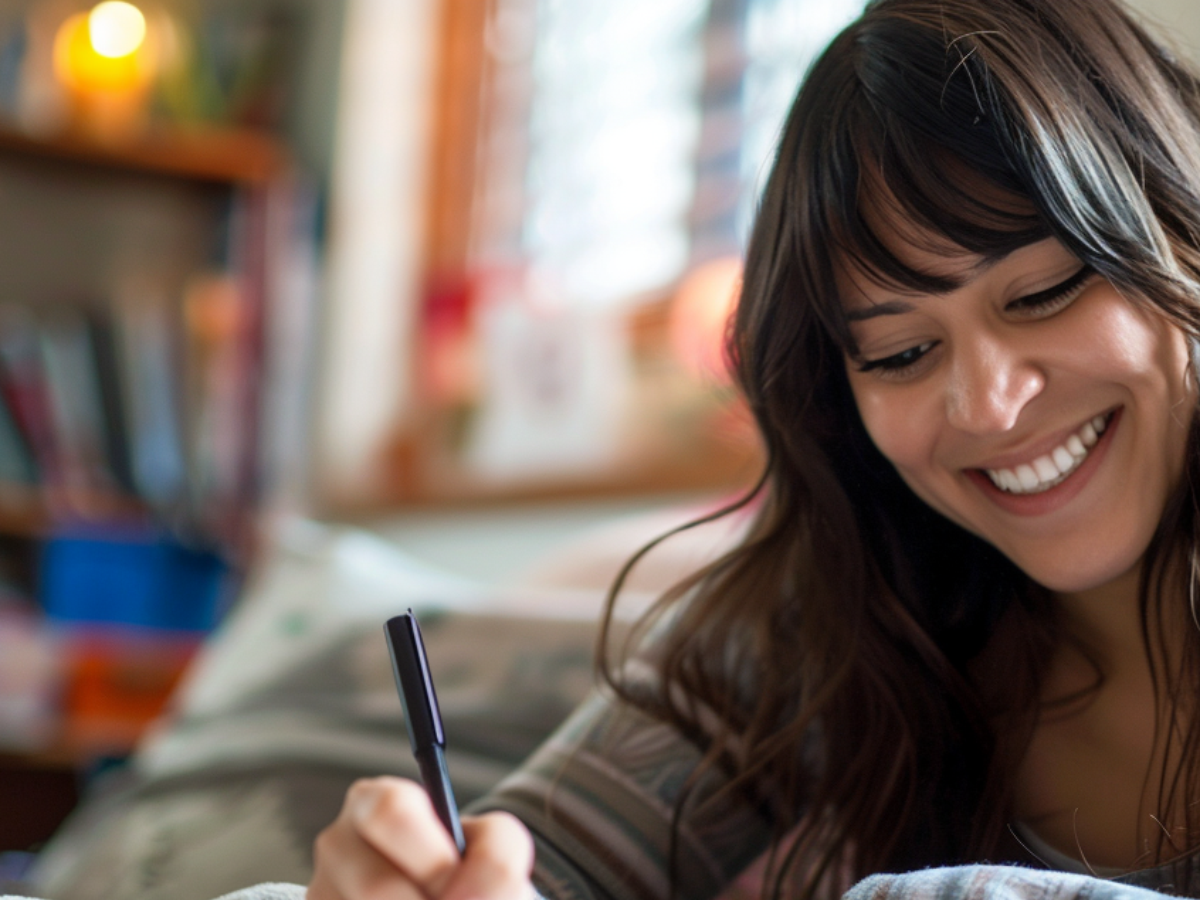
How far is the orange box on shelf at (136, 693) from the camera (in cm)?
249.2
